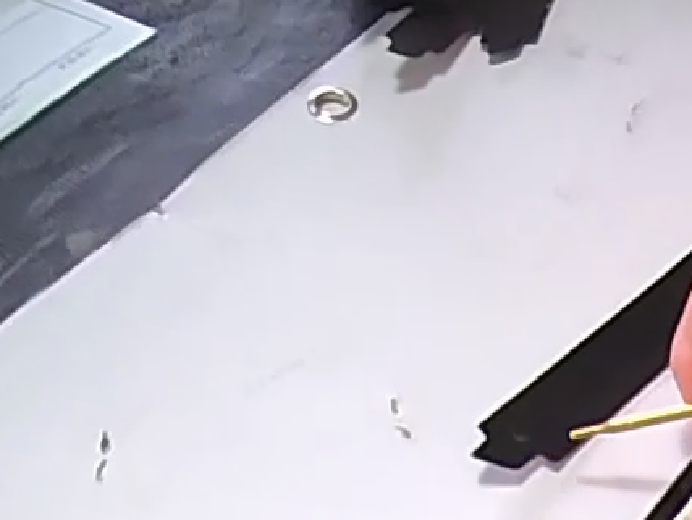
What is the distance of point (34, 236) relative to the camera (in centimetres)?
28.1

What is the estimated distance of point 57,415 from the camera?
0.771ft

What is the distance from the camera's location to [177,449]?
0.753 feet

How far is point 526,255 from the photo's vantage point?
0.264 meters

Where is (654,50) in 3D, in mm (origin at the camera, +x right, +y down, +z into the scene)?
(107, -73, 326)

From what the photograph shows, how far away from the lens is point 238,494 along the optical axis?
0.224m

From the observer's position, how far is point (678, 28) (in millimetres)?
333

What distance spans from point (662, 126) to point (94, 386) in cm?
18.7

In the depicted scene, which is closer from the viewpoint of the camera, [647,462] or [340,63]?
[647,462]

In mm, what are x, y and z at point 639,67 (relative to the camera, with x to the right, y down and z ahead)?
(100, -66, 321)

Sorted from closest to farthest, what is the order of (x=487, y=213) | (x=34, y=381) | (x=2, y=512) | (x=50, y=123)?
(x=2, y=512)
(x=34, y=381)
(x=487, y=213)
(x=50, y=123)

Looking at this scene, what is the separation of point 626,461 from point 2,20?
281 millimetres

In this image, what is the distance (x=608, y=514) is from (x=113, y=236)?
0.154m

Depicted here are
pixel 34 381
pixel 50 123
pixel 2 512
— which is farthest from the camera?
pixel 50 123

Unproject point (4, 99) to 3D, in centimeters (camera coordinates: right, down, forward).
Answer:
(-11.6, -5.5, 32.8)

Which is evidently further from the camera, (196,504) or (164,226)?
(164,226)

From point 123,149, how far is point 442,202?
104mm

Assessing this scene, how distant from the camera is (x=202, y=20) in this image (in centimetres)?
35.6

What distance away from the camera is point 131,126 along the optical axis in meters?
0.315

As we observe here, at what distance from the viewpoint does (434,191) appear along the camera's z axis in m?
0.282

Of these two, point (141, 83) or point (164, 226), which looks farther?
point (141, 83)

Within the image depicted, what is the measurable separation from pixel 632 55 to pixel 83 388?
0.211 meters

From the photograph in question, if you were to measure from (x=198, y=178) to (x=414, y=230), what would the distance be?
6.9cm
